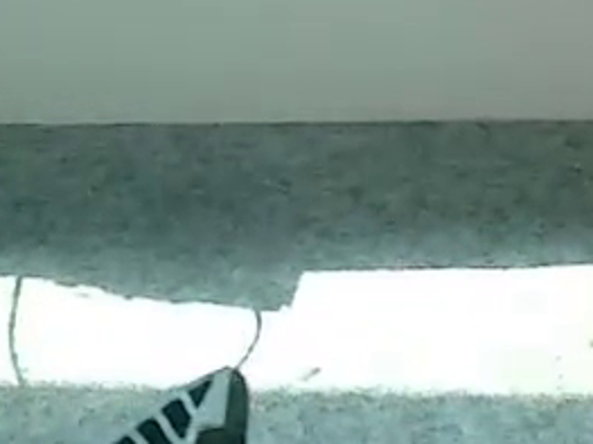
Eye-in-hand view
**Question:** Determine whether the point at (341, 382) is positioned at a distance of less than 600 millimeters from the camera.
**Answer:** Yes.

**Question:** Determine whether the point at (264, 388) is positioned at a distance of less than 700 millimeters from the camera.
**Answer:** Yes.

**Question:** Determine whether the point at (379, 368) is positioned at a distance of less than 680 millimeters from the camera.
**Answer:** Yes.

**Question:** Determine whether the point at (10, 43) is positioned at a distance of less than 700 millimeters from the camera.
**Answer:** Yes.

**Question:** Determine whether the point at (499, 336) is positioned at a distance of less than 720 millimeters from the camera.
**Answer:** Yes.

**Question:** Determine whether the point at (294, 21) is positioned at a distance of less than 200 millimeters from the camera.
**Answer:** No.

